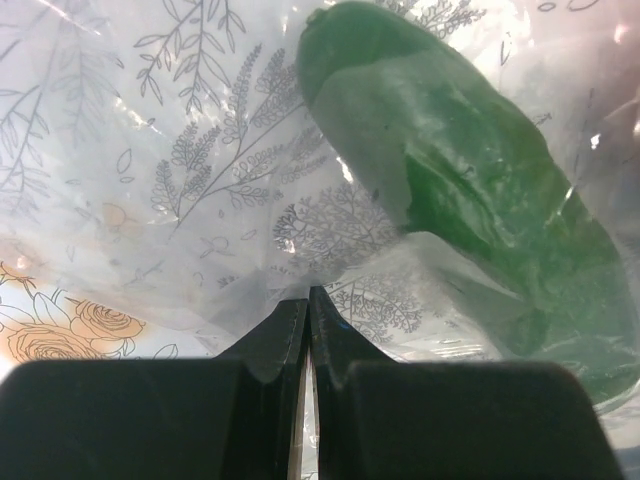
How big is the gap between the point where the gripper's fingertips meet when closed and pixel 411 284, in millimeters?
39

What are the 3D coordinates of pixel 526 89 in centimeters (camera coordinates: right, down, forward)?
(5.8, -4.2, 10.5)

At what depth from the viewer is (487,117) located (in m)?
0.099

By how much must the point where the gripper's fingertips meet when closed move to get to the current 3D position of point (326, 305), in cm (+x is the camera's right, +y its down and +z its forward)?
(0.6, 0.0, -3.4)

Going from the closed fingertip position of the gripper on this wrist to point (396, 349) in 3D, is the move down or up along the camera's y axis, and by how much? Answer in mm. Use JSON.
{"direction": "down", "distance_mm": 29}

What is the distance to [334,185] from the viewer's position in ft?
0.405

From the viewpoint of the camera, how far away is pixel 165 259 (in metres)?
0.141

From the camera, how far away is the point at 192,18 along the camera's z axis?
9.5 cm

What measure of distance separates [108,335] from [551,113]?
0.597 ft

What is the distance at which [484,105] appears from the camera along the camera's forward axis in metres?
0.098

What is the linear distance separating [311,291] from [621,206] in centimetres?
10.6

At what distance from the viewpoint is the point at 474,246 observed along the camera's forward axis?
0.116 meters

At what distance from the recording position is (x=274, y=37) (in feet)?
0.320

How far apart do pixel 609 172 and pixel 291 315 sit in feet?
0.354

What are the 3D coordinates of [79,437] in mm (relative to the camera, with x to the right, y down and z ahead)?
(-17, 14, 29)

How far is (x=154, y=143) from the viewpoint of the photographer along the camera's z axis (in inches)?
4.50

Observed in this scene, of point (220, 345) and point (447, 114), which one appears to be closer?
point (447, 114)

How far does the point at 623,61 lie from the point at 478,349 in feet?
0.387

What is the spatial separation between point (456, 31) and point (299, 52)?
0.130 feet

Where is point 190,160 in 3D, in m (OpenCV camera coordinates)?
(-0.037, -0.025, 0.118)

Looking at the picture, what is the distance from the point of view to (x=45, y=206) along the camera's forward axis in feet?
0.417

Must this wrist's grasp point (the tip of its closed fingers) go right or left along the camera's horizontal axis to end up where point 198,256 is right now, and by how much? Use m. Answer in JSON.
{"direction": "left", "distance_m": 0.039}

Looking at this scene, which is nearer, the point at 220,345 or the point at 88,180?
the point at 88,180

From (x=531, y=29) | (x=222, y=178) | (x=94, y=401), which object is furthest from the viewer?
(x=222, y=178)

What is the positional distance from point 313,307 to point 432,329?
0.074 meters

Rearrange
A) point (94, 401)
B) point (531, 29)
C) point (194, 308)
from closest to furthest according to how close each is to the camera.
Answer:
point (94, 401), point (531, 29), point (194, 308)

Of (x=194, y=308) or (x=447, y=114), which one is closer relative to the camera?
(x=447, y=114)
